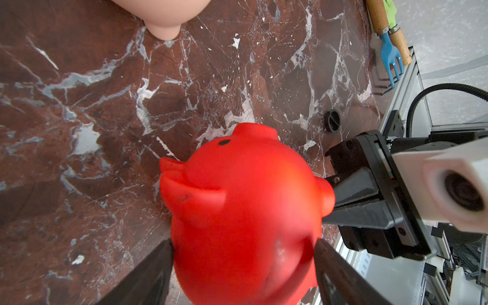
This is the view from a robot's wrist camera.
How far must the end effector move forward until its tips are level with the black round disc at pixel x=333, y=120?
19.7 cm

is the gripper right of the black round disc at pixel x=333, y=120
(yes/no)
No

